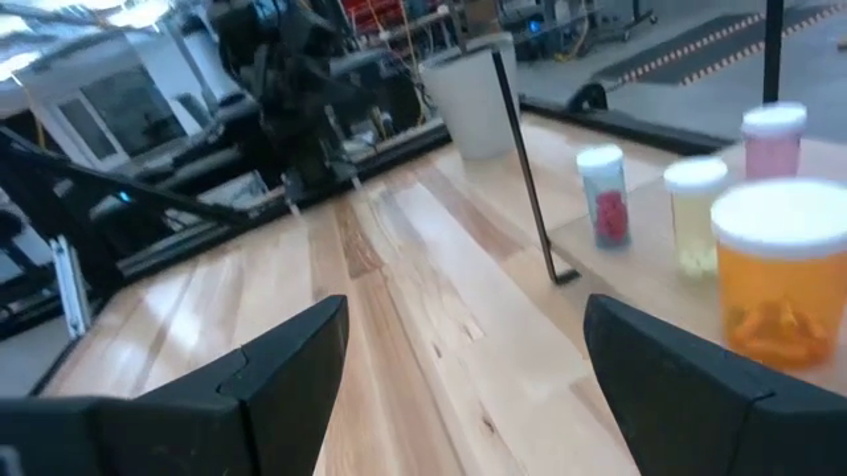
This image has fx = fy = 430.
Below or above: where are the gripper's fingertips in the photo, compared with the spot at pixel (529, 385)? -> above
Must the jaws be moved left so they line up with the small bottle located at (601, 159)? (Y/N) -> N
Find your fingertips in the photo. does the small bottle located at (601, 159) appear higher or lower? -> higher
